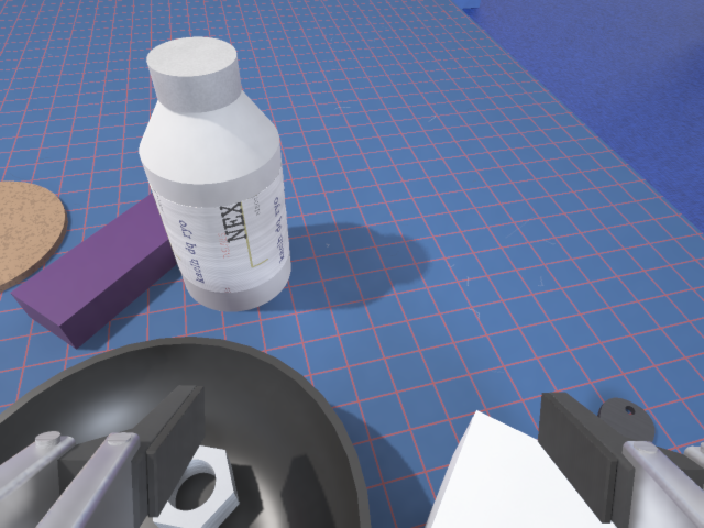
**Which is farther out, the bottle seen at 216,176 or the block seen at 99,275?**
the block

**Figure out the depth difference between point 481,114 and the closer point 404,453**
approx. 6.7 inches

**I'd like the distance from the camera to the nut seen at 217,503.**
approx. 6.1 inches

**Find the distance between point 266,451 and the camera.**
approx. 6.9 inches

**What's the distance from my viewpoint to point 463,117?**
approx. 13.9 inches

